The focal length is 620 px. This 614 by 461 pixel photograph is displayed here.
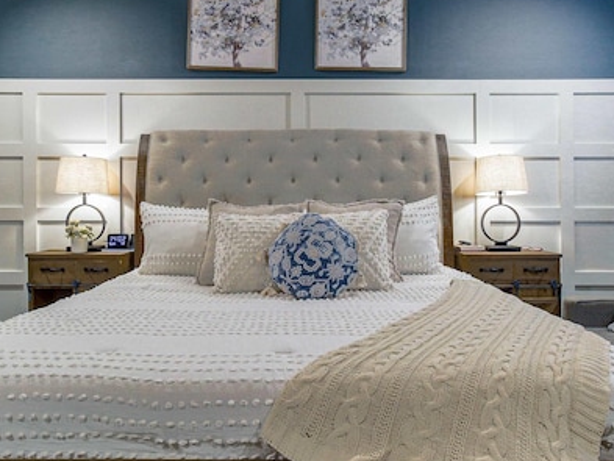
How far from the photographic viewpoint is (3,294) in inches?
154

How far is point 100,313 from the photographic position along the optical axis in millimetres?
1892

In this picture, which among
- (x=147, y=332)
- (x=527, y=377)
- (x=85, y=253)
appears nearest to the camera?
(x=527, y=377)

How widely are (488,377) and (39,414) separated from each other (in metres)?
0.95

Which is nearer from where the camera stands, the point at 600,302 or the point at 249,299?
the point at 249,299

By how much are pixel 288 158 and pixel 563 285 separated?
1.92 m

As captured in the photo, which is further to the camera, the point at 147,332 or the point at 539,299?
the point at 539,299

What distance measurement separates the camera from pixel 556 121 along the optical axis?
3924mm

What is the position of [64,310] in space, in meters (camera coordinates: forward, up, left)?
(1.96, -0.25, 0.77)

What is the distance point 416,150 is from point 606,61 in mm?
1386

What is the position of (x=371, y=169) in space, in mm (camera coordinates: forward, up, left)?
(3662, 362, -379)

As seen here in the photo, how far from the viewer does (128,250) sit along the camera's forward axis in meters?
3.64

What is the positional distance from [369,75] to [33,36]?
6.99 feet

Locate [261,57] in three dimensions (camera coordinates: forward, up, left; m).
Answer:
(3.85, 1.09, 0.28)

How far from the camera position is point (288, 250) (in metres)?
2.43

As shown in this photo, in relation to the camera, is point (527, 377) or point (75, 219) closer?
point (527, 377)

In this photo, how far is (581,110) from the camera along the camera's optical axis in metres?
3.93

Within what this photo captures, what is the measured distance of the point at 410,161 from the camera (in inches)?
146

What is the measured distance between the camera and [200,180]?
3.66 meters

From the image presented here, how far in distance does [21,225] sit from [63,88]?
91cm

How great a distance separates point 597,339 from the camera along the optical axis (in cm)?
159

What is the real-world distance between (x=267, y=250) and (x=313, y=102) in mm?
1606

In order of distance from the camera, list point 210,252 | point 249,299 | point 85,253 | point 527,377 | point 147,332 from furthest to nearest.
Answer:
point 85,253, point 210,252, point 249,299, point 147,332, point 527,377
